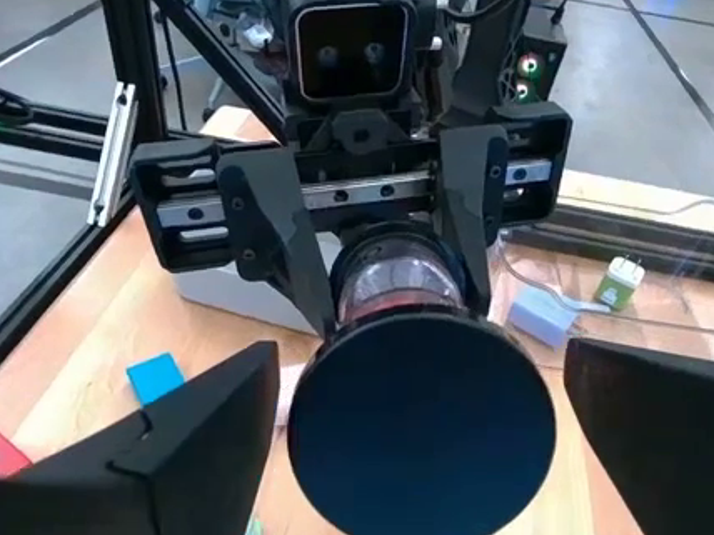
1. Of the spot at (175, 410) and the spot at (696, 184), is the latter farther from the camera? (Y/N)
Y
2. So how far away from us is the spot at (77, 322) in this picture in mm? Digits only.
480
3. When you look at this photo, can you tell me which of the two, the spot at (551, 62) or the spot at (341, 412), is positioned farther away from the camera that took it?
spot at (551, 62)
4. I'd like the distance from the camera to the spot at (464, 464). In mm, please. Digits only.
92
5. Is the spot at (9, 82) more than 1100 millimeters from where the picture was taken? (Y/N)
Y
6. Estimate the true distance between the spot at (696, 184) and the spot at (77, 322). In mm, please. Digits only.
2786
